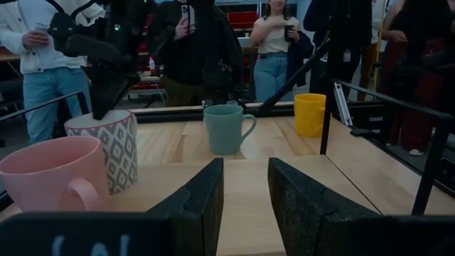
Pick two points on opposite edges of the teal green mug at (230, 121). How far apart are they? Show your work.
Real span ≈ 11.5 cm
Edges: (230, 104), (230, 153)
Span in the image = 153 − 104 = 49 px
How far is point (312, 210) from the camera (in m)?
0.064
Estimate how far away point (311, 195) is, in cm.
6.9
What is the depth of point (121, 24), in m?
0.331
